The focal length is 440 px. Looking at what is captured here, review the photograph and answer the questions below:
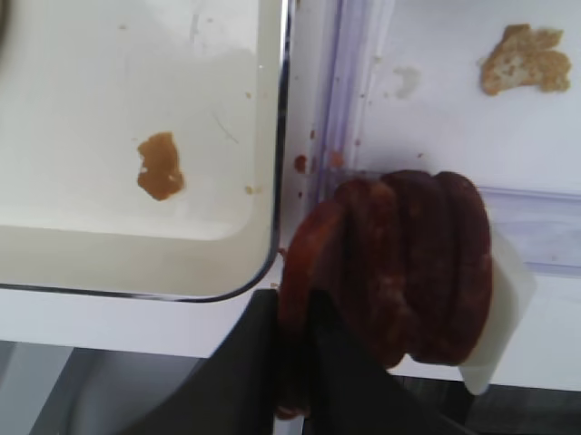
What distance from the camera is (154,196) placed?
0.165 metres

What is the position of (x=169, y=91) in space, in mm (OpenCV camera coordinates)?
(-40, -36, 145)

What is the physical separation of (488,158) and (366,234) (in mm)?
66

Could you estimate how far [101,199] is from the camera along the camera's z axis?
0.548ft

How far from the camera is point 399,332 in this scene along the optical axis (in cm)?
11.5

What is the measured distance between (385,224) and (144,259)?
0.319 ft

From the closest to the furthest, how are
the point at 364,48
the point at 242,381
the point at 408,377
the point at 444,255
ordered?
1. the point at 242,381
2. the point at 444,255
3. the point at 364,48
4. the point at 408,377

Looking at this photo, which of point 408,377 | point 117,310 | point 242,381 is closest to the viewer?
point 242,381

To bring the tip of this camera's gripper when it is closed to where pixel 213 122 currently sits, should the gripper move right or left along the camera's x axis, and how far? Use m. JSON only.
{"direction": "left", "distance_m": 0.027}

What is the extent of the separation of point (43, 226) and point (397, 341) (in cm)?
14.1

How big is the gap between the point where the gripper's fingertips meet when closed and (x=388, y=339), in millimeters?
25

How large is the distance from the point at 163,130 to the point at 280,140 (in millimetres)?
45

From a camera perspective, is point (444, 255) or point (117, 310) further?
point (117, 310)

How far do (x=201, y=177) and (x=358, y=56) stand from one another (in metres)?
0.068

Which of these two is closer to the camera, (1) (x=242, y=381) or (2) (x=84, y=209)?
(1) (x=242, y=381)

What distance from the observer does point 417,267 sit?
11.4 centimetres

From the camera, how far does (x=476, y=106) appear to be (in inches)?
5.73

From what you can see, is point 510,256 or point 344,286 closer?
point 344,286

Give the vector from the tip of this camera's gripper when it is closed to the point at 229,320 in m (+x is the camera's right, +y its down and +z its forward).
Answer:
(-0.029, 0.020, 0.082)

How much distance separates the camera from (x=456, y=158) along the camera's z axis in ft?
0.509

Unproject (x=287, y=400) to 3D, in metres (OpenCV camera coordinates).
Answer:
(-0.001, 0.044, 0.099)

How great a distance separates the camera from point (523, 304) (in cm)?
18.2

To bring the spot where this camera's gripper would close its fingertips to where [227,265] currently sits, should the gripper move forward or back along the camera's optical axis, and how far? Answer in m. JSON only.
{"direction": "forward", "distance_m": 0.047}

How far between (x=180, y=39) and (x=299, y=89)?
0.130 ft

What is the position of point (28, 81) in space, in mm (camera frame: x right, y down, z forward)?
(-85, -40, 144)

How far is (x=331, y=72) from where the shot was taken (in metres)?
0.142

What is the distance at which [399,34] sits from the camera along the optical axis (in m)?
0.135
